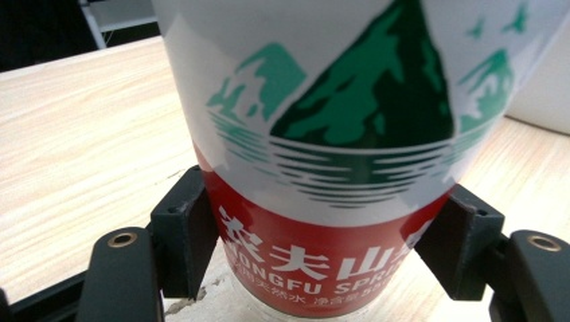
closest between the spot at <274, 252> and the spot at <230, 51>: the spot at <230, 51>
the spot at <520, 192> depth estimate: 18.3 cm
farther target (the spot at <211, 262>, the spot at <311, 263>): the spot at <211, 262>
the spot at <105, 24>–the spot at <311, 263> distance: 202.5 cm
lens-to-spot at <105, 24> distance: 162.6 cm
